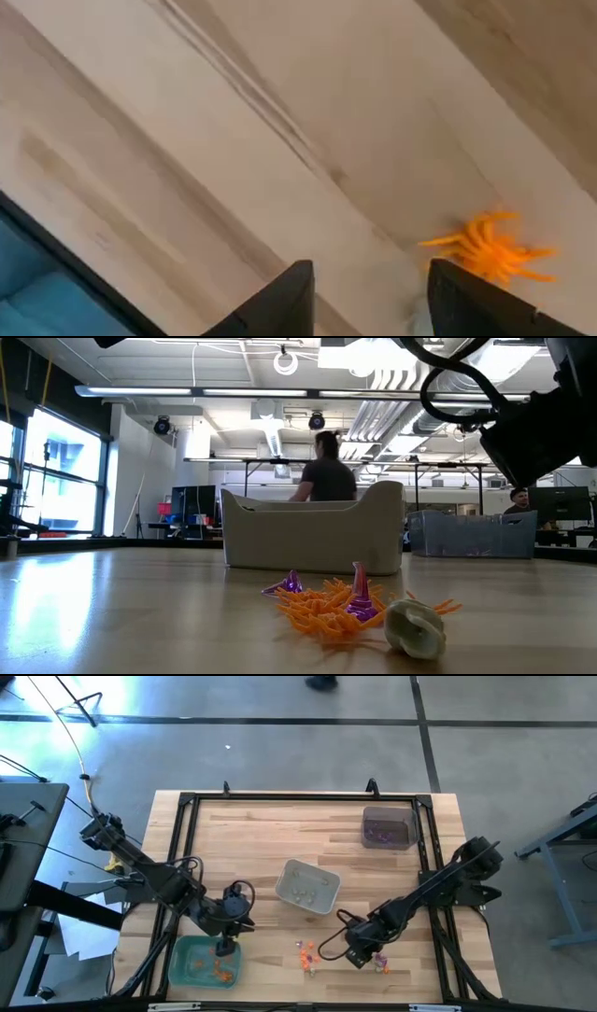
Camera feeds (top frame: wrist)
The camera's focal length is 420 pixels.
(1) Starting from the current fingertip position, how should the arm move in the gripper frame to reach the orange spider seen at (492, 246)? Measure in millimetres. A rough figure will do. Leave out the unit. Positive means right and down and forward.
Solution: [31, -6, 5]
